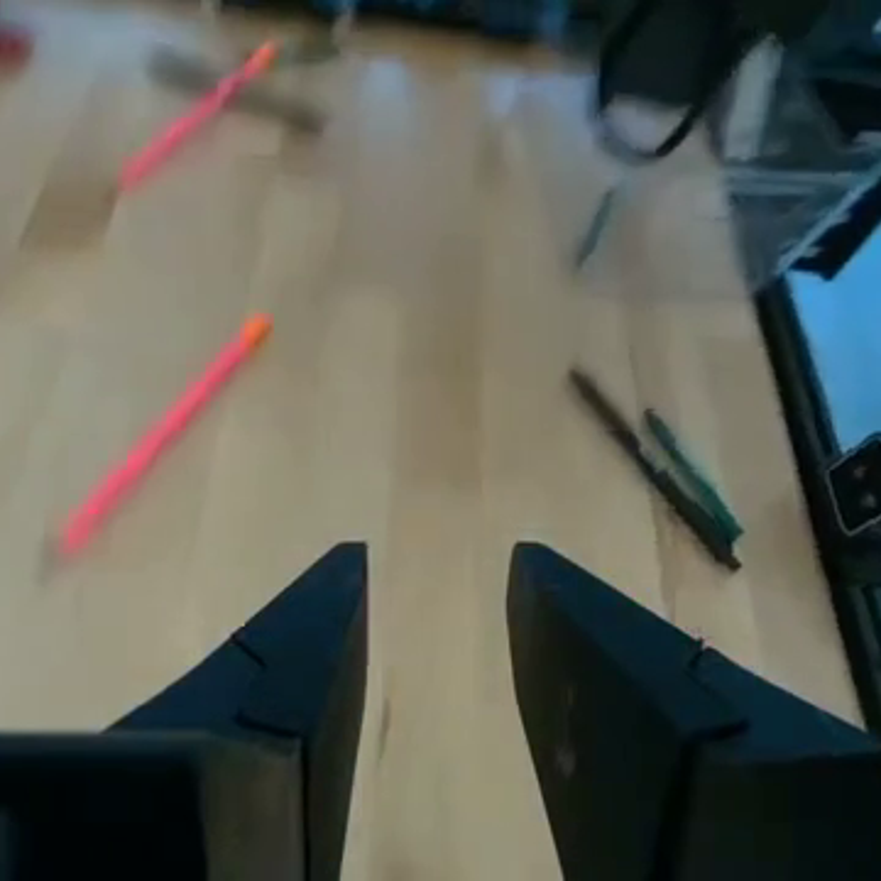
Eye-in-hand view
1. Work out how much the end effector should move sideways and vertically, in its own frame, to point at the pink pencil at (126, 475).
13.4 cm left and 9.5 cm down
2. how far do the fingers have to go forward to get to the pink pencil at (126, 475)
27.6 cm
